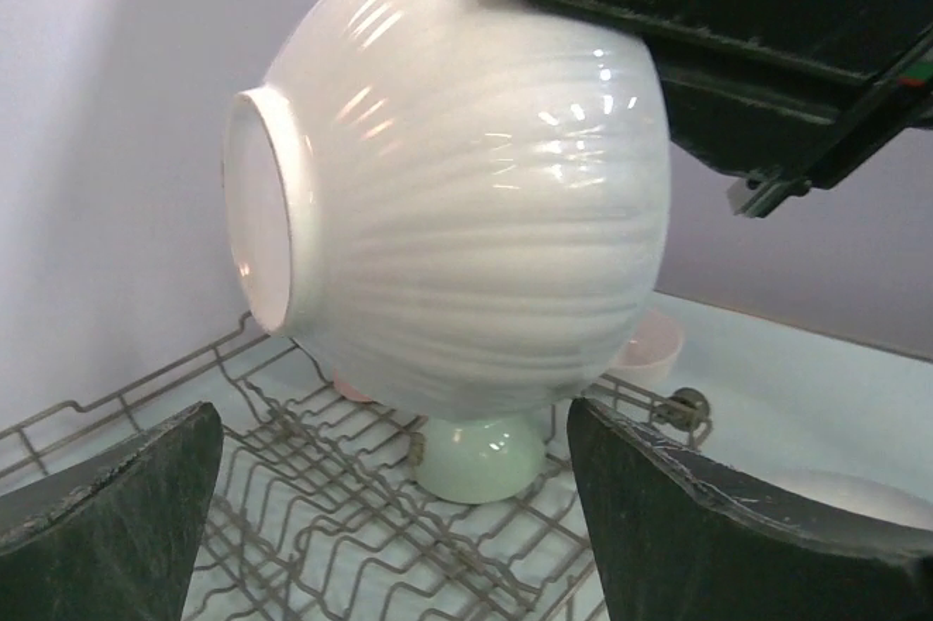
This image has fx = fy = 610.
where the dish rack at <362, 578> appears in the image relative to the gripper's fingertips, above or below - Below
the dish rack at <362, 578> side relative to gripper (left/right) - Left
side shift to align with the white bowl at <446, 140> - Right 1 cm
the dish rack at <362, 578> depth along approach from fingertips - 7 cm
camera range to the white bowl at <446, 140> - 11 cm
